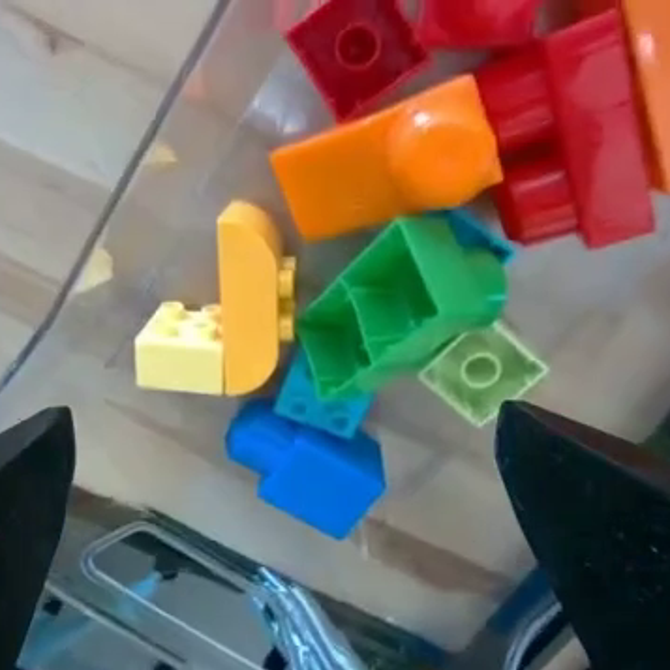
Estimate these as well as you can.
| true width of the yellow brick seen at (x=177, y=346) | 3.1 centimetres |
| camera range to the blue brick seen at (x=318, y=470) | 22.7 centimetres |
